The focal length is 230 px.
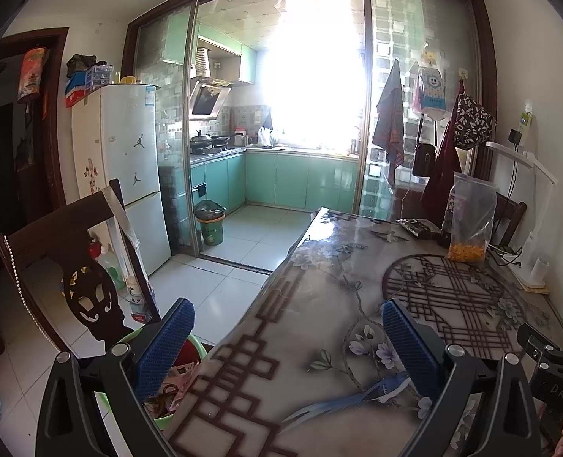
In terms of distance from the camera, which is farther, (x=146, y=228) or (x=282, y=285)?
(x=146, y=228)

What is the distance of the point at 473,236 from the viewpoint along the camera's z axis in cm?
54.5

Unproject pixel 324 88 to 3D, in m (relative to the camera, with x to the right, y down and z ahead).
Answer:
(0.556, -1.882, 2.691)

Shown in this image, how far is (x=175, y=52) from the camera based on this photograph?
128.5cm

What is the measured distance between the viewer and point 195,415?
8.22 inches

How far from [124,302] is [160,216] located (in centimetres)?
72.6

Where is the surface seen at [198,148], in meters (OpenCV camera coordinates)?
(-0.923, -0.894, 2.373)

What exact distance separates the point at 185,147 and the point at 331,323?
64.83 inches

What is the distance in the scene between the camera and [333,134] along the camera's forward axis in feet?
9.437

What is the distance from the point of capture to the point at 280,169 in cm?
284.1

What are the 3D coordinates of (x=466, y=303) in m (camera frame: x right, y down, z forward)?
(0.427, 0.169, 0.392)

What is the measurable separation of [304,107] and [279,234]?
1.831 metres

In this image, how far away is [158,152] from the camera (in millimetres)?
1691

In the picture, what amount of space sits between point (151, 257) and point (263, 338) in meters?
1.635

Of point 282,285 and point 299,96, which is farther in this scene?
point 299,96

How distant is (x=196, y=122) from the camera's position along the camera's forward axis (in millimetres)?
2546

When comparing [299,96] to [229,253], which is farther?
[299,96]

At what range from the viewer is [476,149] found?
912 millimetres

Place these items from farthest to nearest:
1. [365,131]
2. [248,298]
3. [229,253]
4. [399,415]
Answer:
[229,253] → [248,298] → [365,131] → [399,415]

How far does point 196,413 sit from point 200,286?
1.462 m

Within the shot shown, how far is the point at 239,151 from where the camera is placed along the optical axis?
272.3cm

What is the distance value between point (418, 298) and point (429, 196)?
0.865 m

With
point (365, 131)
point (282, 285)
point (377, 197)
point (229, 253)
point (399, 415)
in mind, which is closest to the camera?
point (399, 415)
